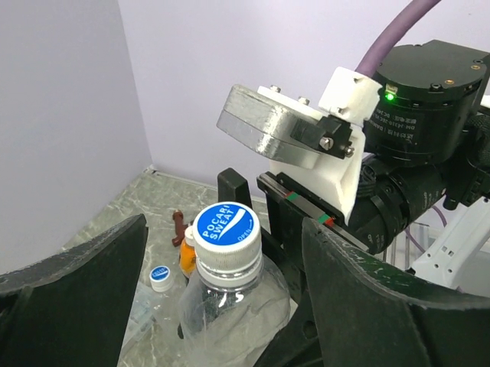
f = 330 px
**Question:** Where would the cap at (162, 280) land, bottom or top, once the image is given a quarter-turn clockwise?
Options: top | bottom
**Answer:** top

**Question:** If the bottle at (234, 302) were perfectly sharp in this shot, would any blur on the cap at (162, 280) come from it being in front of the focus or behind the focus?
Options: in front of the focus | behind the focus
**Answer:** behind the focus

